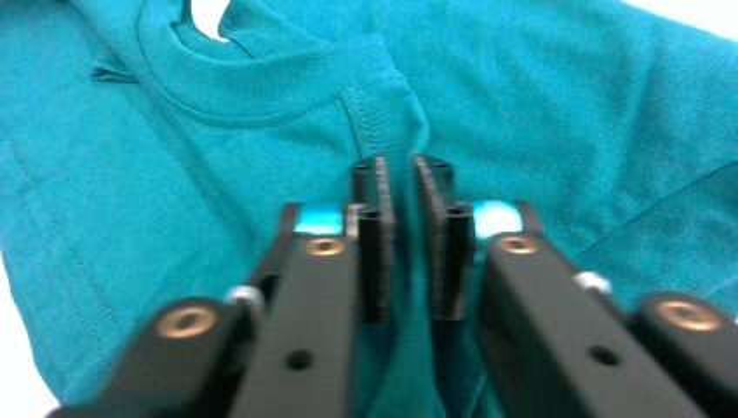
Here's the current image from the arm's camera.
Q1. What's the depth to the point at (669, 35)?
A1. 10.8 cm

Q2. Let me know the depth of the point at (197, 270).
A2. 11.8 cm

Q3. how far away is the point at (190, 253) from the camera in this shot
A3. 12.3 cm

